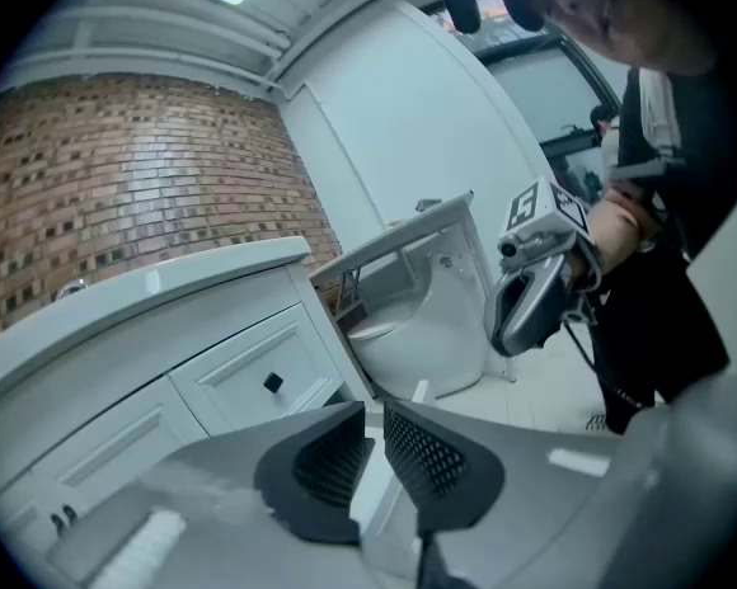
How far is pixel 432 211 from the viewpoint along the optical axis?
491mm

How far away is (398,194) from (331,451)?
1.213m

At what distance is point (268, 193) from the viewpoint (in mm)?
988

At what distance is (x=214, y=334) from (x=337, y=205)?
4.033 feet

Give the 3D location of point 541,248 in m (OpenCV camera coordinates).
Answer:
(0.175, -0.048, 0.154)

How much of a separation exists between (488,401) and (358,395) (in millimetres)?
507

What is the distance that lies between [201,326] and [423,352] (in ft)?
2.161

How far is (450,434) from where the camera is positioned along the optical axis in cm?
6.3

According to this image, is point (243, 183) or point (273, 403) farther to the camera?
point (243, 183)

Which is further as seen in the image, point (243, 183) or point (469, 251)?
point (243, 183)

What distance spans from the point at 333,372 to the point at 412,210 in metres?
0.989

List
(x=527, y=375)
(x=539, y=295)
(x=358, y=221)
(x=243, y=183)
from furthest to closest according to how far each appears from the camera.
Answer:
(x=358, y=221) → (x=243, y=183) → (x=527, y=375) → (x=539, y=295)

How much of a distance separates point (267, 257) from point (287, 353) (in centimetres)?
19.6

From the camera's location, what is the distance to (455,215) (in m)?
0.551

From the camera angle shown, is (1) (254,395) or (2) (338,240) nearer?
(1) (254,395)

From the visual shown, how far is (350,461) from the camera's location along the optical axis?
8.5 cm

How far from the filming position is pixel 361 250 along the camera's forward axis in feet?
2.048

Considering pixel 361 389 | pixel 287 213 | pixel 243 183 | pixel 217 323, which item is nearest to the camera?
pixel 217 323

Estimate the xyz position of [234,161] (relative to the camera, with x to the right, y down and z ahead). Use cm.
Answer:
(-76.3, -77.2, 84.5)

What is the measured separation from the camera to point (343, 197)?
48.48 inches

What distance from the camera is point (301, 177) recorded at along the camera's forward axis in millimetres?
1257

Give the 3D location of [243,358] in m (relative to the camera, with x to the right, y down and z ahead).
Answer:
(-0.212, 0.108, 0.281)

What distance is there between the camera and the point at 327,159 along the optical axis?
47.00 inches
